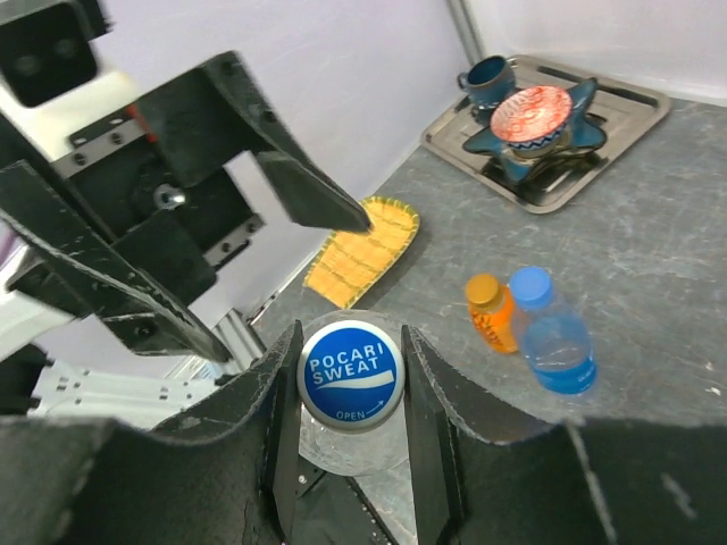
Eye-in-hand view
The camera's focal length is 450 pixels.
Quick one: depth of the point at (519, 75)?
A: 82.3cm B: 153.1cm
A
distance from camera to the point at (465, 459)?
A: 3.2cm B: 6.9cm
A
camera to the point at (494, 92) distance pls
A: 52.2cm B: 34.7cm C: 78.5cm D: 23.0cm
C
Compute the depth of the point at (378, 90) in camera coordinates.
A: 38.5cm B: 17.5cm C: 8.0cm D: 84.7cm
D
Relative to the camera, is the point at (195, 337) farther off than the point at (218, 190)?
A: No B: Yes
A
